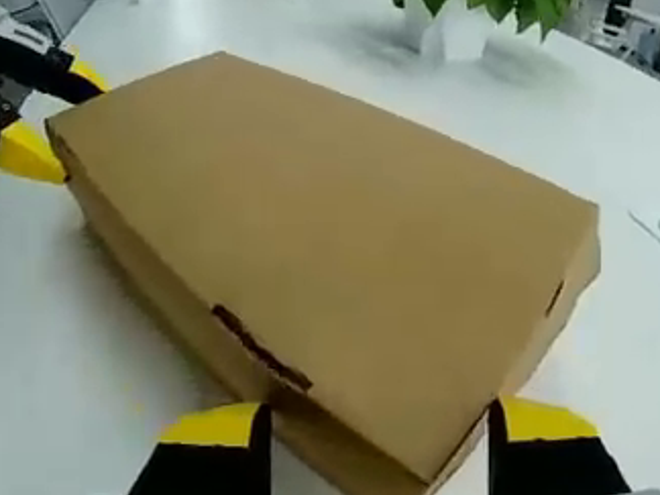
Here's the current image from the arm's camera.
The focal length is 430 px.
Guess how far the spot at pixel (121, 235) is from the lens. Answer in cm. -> 17.6 centimeters
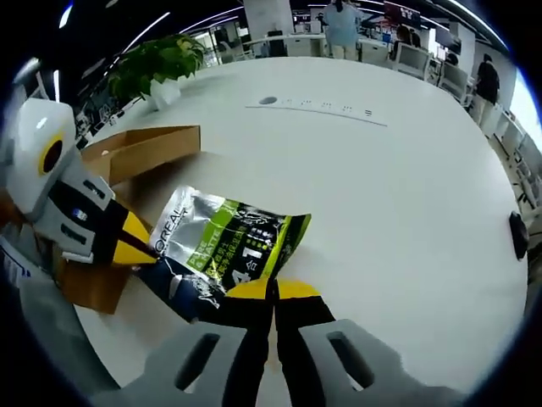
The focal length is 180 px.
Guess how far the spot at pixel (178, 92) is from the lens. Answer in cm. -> 52.8 centimeters
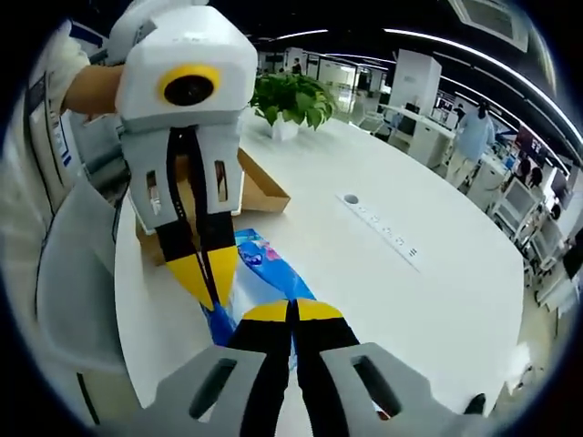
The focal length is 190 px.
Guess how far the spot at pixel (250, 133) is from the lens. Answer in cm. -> 81.5 centimeters
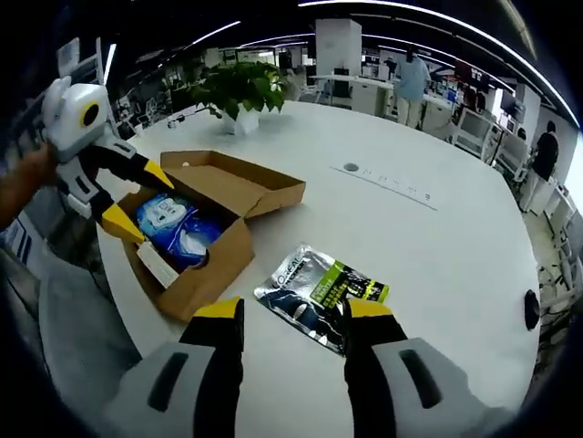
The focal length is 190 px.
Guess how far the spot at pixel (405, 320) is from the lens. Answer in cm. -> 20.7 centimeters
